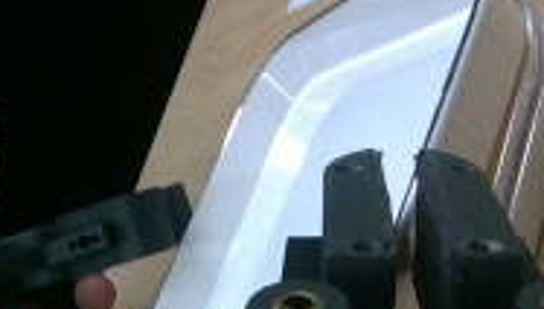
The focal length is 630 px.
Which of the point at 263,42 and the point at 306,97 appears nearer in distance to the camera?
the point at 306,97

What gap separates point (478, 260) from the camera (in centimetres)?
6.9

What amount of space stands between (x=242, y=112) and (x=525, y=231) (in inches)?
5.86

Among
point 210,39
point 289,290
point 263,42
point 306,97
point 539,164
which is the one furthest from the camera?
point 210,39

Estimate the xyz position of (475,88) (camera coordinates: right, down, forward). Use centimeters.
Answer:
(3.4, -1.1, 10.2)

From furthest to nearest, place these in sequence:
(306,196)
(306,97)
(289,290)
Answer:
(306,97) > (306,196) > (289,290)

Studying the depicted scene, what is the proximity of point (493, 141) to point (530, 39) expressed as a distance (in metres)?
0.034

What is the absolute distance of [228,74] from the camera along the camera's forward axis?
1.295 feet

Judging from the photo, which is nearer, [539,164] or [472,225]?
[472,225]

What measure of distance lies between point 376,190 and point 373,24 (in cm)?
12.3

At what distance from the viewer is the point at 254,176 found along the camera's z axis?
0.830ft

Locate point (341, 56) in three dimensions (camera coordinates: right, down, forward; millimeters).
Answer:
(26, -35, 229)

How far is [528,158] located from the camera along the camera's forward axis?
0.419 ft

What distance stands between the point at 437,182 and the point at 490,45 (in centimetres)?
3.3

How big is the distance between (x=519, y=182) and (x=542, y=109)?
0.067ft

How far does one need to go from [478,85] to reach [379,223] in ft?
0.123

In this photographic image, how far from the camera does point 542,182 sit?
0.134 metres

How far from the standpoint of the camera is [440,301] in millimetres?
74

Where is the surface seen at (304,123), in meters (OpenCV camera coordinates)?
(0.013, -0.012, 0.254)

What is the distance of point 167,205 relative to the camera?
0.768 feet

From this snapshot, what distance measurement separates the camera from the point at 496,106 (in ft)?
0.368

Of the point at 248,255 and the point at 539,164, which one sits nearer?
the point at 539,164

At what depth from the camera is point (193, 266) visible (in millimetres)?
241
